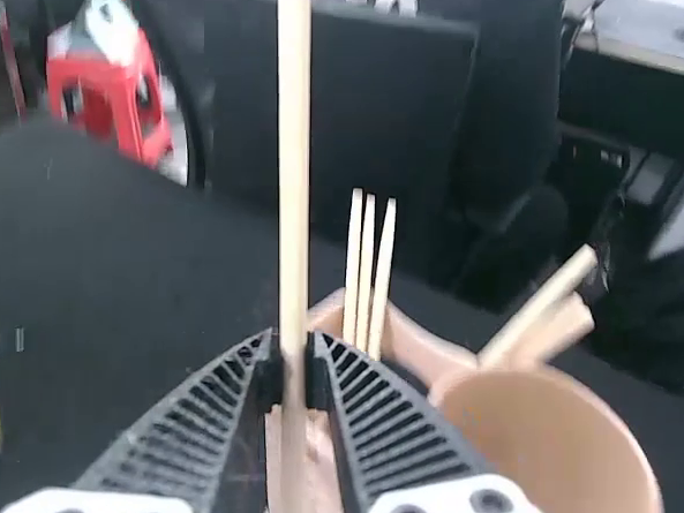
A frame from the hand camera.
Input: So how far away from us is the spot at (227, 233) in this picture?
Output: approximately 0.520 m
Input: I want the one farther from the camera, the spot at (616, 82) or the spot at (433, 308).
Output: the spot at (616, 82)
Input: Which is farther out, the spot at (418, 46) or the spot at (593, 97)?
Output: the spot at (593, 97)
Input: Estimate the camera's range to the spot at (249, 262).
Output: approximately 0.493 m
Input: How far does the camera sit from the spot at (275, 284)?
Output: approximately 0.476 m
